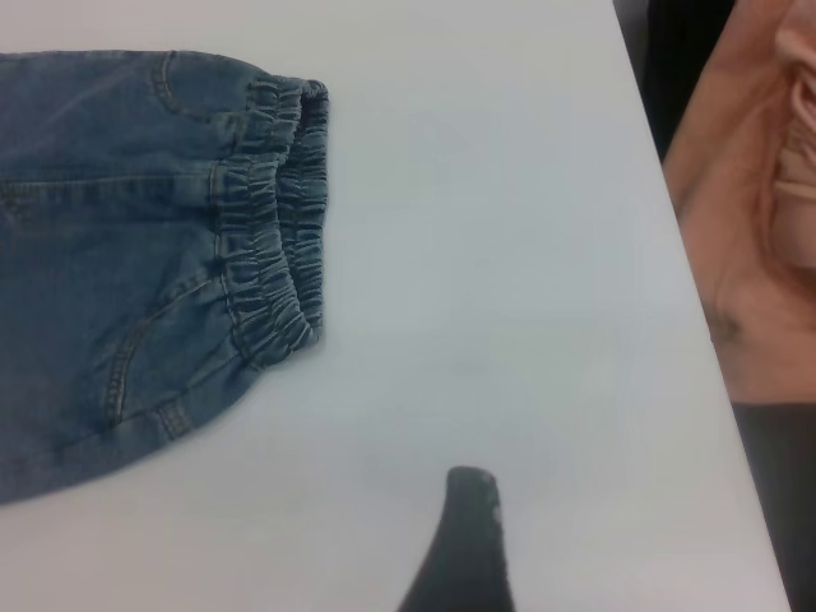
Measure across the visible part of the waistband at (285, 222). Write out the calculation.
True size ≈ 6.9 cm
Edge pixels: (217, 222), (323, 222)
Size in the image = 323 - 217 = 106 px
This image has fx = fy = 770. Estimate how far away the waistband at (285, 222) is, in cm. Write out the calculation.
Distance from the camera = focal length · true size / size in the image = 770 · 6.9 / 106 = 50.1 cm
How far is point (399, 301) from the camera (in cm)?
49.5
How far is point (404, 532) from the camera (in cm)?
41.8
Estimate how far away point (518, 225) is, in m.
0.53
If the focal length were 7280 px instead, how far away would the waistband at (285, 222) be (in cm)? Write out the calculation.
Distance from the camera = focal length · true size / size in the image = 7280 · 6.9 / 106 = 473.9 cm
